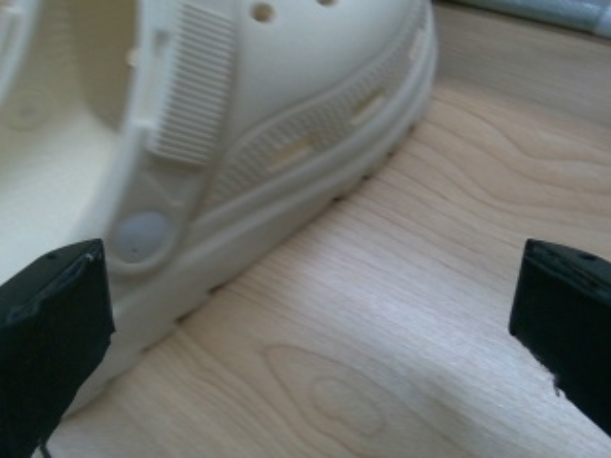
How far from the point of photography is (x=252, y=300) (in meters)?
0.154

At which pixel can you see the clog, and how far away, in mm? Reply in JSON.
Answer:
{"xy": [184, 144], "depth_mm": 102}

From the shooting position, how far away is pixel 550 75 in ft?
0.631

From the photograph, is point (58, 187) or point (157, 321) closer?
point (157, 321)

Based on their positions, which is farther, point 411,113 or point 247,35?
point 411,113

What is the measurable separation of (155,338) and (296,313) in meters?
0.051

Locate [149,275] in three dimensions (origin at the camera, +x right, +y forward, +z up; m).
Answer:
(-0.046, 0.119, -0.014)

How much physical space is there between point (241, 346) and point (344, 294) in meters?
0.041

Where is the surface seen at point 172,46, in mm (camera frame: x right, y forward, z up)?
(-31, 94, 42)

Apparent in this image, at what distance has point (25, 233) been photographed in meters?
0.158

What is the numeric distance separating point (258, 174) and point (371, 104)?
0.053m

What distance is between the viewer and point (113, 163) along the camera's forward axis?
97mm

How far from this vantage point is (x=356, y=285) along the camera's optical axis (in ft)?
0.503

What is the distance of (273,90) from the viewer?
0.396 feet

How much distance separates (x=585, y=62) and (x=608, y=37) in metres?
0.018

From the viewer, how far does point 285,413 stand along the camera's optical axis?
0.439ft

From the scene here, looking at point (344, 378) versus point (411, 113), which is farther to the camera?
point (411, 113)

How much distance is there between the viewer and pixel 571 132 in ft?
0.580
